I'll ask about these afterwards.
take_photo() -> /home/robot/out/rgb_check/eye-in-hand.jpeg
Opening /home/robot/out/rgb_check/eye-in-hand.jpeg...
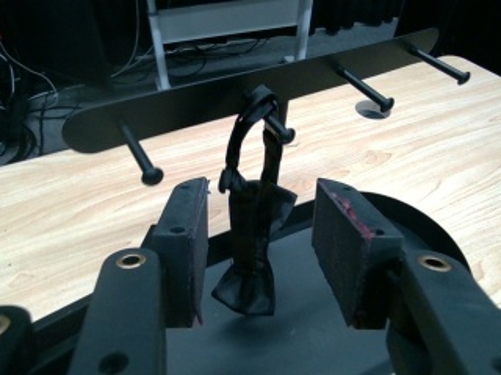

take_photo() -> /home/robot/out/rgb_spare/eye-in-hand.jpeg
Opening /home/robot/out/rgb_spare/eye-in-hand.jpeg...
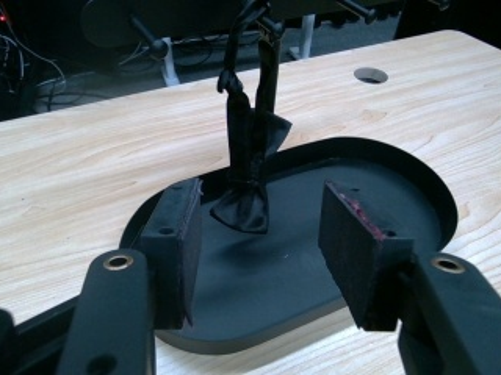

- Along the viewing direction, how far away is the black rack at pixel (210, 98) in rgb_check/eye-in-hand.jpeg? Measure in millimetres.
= 170
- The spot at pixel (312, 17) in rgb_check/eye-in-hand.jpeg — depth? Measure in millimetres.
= 2098
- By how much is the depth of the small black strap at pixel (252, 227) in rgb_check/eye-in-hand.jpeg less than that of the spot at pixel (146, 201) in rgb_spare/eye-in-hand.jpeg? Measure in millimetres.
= 72
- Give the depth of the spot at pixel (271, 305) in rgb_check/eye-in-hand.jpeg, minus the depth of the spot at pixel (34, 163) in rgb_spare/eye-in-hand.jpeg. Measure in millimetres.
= -114
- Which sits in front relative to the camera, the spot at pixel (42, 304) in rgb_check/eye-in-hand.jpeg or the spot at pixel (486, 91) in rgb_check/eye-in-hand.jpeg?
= spot at pixel (42, 304) in rgb_check/eye-in-hand.jpeg
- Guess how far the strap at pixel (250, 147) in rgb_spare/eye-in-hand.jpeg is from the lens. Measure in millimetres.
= 245
